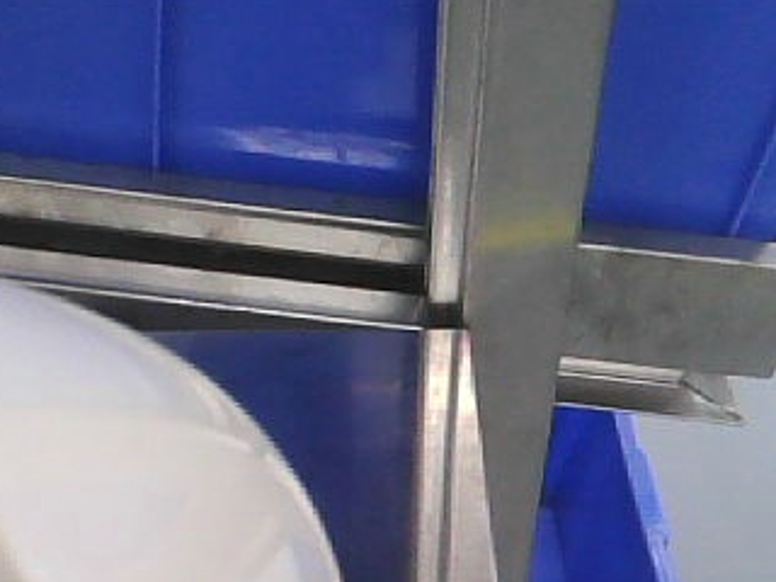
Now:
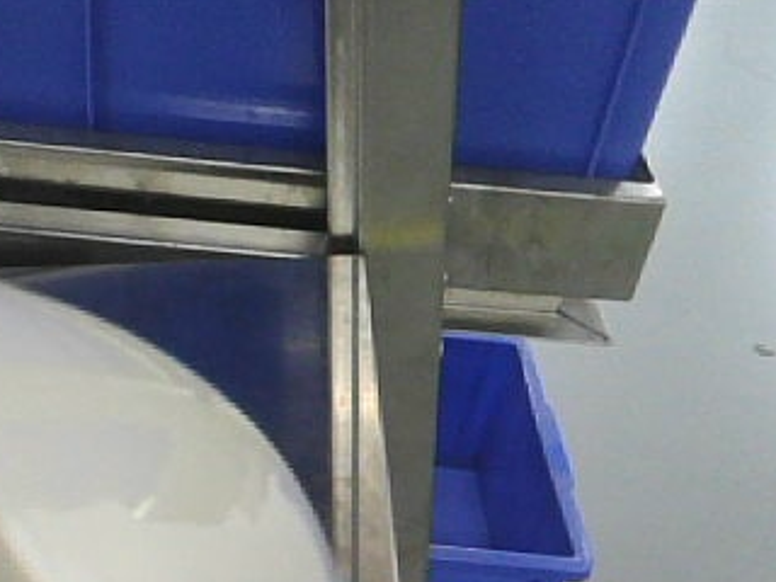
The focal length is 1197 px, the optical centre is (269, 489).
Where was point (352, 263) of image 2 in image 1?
[453, 338]
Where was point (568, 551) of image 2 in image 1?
out of view
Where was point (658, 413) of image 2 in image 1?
[745, 442]
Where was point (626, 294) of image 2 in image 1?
[767, 372]
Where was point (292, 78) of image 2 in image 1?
[393, 114]
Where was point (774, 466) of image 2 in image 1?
out of view
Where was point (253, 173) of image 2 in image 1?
[341, 224]
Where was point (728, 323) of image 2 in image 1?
out of view
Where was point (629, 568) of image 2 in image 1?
out of view
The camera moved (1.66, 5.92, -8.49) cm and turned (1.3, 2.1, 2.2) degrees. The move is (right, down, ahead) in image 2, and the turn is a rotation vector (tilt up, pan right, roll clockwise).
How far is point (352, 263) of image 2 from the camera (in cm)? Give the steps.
Match in image 1: (453, 338)
Lens distortion: small
Without the rotation = (453, 338) rotated by (-1.3, -2.1, -2.2) degrees = (403, 360)
Shift in y = 360 - 263 = 97 px
Pixels from centre = 360 - 489 = -129 px
Depth = (focal length · move down - pixels from centre · move ahead) / shift = (1197 · 5.92 - (-129) · (-8.49)) / 97 = (7086.24 - 1095.21) / 97 = 5991.03 / 97 = 61.8 cm
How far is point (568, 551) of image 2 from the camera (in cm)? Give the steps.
Match in image 1: out of view, so can't triangulate
Depth ≈ 101.9 cm
